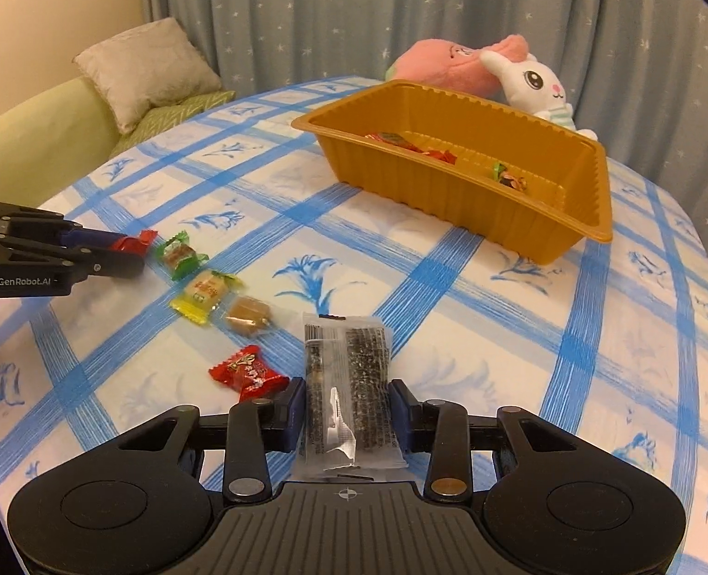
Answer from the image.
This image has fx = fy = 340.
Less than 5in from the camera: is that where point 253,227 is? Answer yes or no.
No
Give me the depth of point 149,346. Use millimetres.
About 179mm
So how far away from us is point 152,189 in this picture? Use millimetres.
About 314mm
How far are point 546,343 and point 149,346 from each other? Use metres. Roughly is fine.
About 0.24m
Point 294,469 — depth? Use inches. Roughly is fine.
About 5in
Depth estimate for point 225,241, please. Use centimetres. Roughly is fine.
About 25cm
